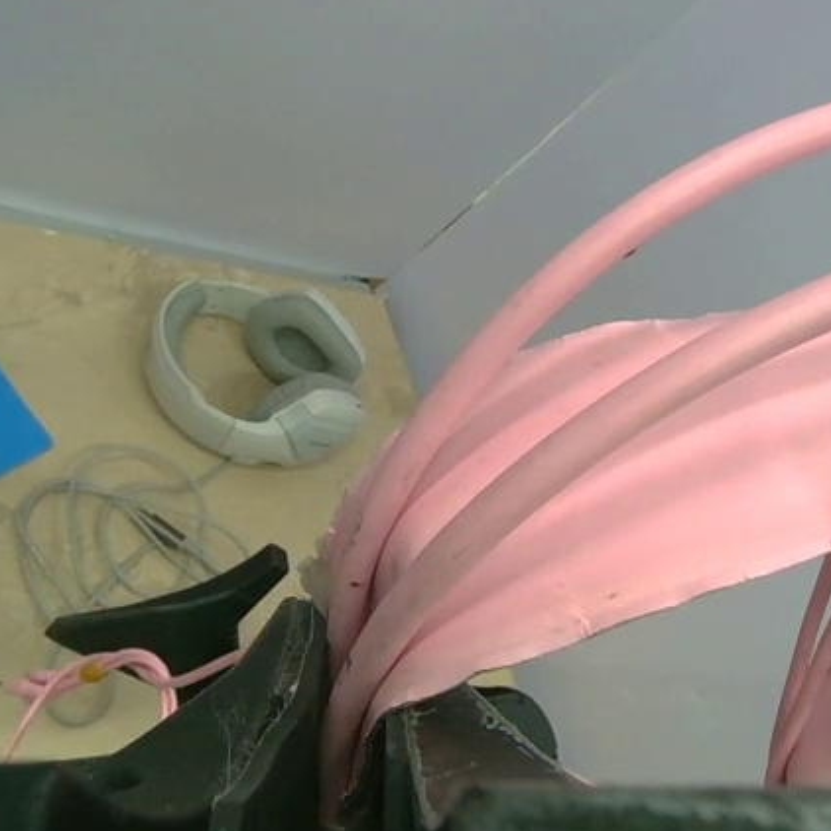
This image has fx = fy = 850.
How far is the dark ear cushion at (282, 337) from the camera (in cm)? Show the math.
True size ≈ 9.7 cm
Edges: (247, 339), (345, 336)
Size in pixels = √((345 − 247)² + (339 − 336)²) = 98 px
Depth = focal length × true size ÷ size in pixels = 850 × 9.7 ÷ 98 = 84.1 cm
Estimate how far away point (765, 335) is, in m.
0.086
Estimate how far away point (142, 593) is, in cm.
65.1
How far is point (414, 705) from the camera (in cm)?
9.3
